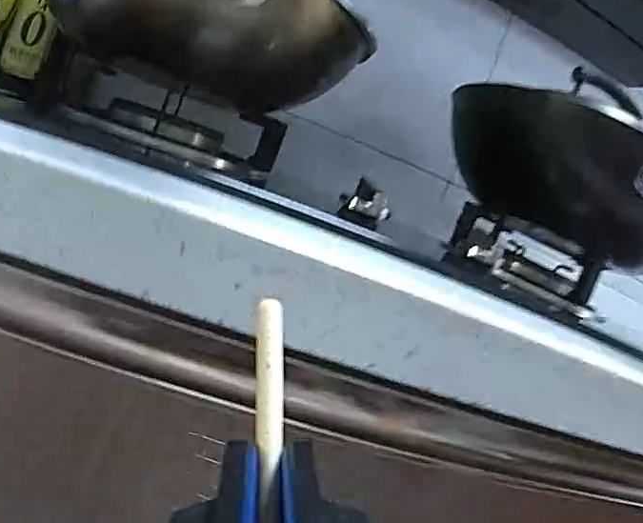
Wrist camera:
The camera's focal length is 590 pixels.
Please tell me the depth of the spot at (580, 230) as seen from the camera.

From the look of it, the spot at (580, 230) is 518 mm from the camera.

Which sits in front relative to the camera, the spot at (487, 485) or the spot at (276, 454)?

Out of the spot at (487, 485) and the spot at (276, 454), closest to the camera is the spot at (276, 454).

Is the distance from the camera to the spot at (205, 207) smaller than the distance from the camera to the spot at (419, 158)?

yes

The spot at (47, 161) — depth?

The spot at (47, 161) has a depth from the camera of 216 mm.

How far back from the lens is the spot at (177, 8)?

In camera coordinates, the spot at (177, 8) has a depth of 385 mm.

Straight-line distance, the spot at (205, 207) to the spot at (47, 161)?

The direct distance between the spot at (205, 207) and the spot at (47, 161) works out to 69 mm.

